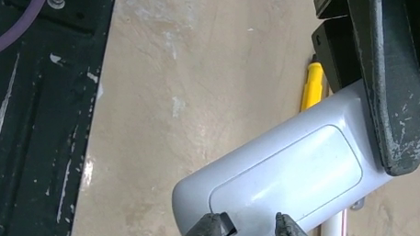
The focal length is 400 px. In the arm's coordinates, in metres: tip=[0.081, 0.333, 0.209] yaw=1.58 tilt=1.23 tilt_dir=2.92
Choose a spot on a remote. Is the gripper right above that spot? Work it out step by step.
Remote: pixel (288, 176)
Where the gripper would land: (248, 223)
Error right in the image ≈ 0.012 m
Error up in the image ≈ 0.018 m
Image right, in the arm's axes = (cos(yaw), sin(yaw)) = (cos(1.58), sin(1.58)) = (-0.009, 1.000)
Image up, in the arm's axes = (-sin(yaw), cos(yaw)) = (-1.000, -0.009)
Move = error right × image right + error up × image up = 0.012 × (-0.009, 1.000) + 0.018 × (-1.000, -0.009) = (-0.018, 0.012) m
New position = tip + move = (0.081, 0.333) + (-0.018, 0.012) = (0.063, 0.345) m
Length of the move = √((-0.018)² + 0.012²) = 0.022 m
Lined up (within 0.02 m)? 0.022 ≥ 0.02, so no
